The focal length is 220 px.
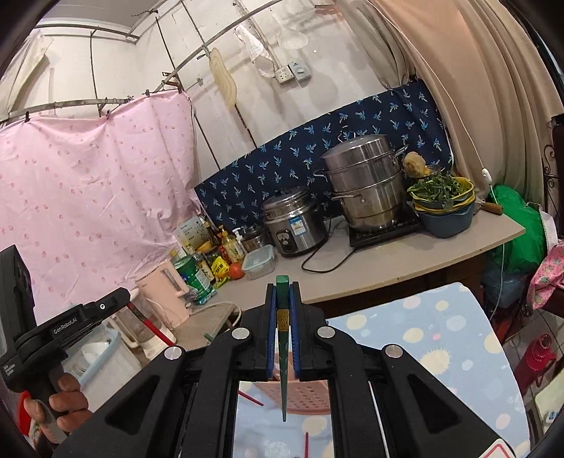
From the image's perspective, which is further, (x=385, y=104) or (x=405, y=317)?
(x=385, y=104)

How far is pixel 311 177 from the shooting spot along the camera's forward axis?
107.6 cm

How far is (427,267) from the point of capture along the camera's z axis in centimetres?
50.5

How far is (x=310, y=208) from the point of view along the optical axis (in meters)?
0.899

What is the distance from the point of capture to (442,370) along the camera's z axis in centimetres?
26.2

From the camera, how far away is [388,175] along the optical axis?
2.128 ft

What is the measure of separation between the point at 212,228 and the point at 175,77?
108.0cm

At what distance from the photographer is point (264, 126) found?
112.2 cm

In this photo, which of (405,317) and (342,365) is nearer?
(342,365)

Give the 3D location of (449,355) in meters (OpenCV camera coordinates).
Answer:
(0.318, 0.227, 0.279)

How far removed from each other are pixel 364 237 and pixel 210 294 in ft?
2.282

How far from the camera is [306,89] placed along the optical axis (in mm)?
981

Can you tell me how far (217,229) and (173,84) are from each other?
1.020 meters

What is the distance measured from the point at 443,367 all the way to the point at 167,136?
1.489 m

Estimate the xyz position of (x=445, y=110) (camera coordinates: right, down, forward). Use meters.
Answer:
(0.705, -0.550, 0.632)

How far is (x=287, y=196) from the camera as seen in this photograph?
90.1 centimetres
